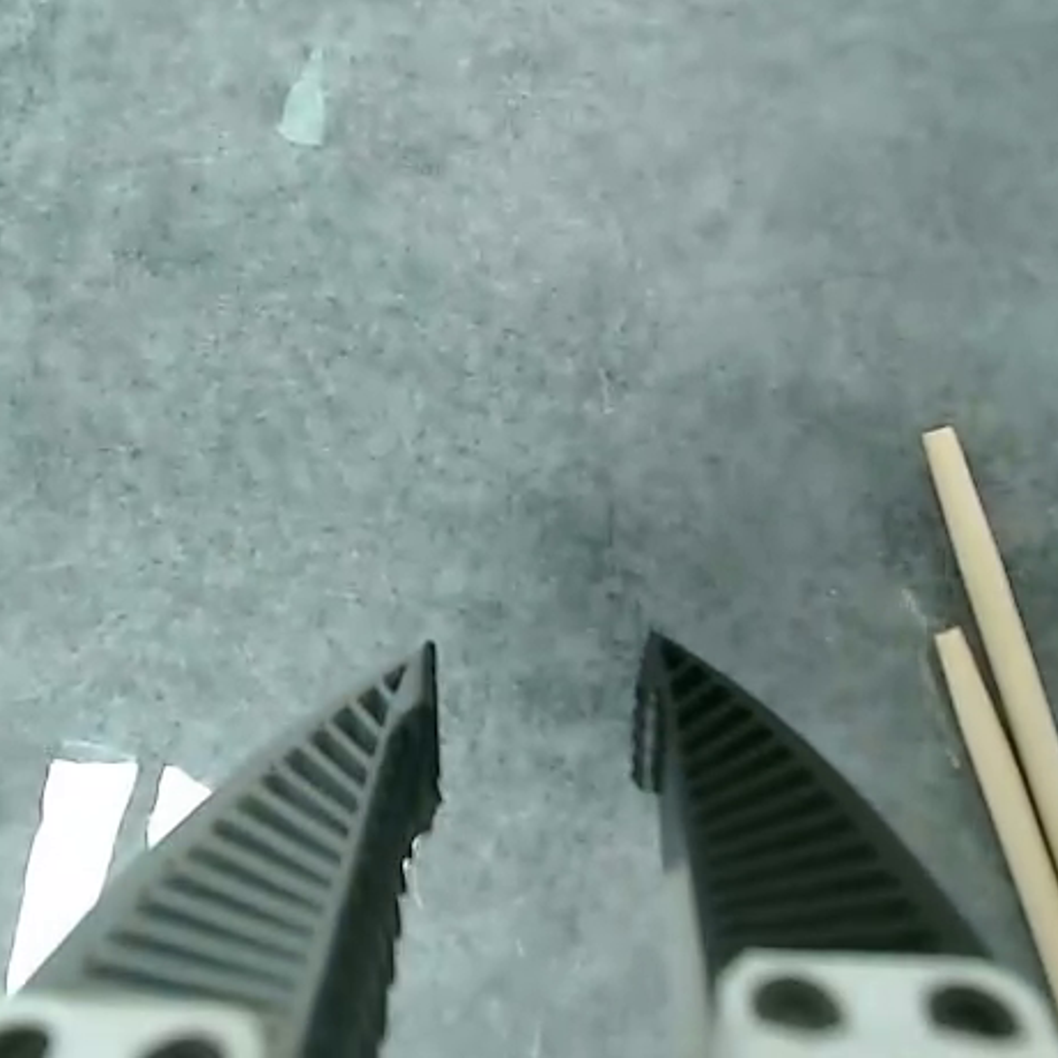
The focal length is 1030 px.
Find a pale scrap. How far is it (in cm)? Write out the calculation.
Location: (309, 97)
Edges: (301, 65), (301, 146)
Size in pixels = 146 - 65 = 81 px
Real size ≈ 1.3 cm
Depth = focal length * real size / size in pixels = 1030 * 1.3 / 81 = 16.5 cm
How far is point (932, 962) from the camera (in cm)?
7.8
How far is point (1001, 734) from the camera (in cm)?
15.8
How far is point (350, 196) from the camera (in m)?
0.17
